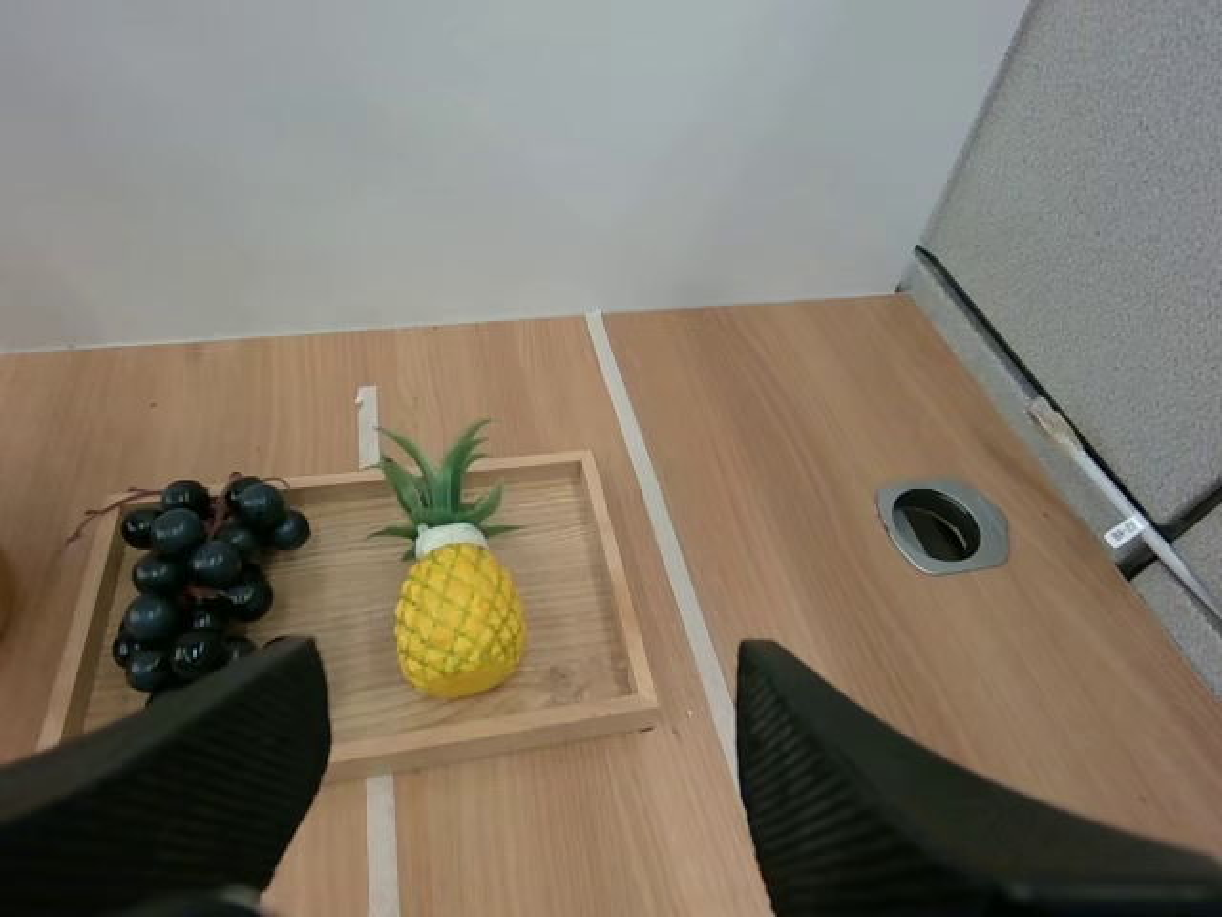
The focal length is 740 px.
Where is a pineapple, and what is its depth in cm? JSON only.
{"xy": [461, 629], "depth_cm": 31.5}
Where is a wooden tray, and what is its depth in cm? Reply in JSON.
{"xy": [583, 686], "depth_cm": 36.2}
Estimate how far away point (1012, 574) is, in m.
0.44
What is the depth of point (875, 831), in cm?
6.7
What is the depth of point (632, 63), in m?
0.43
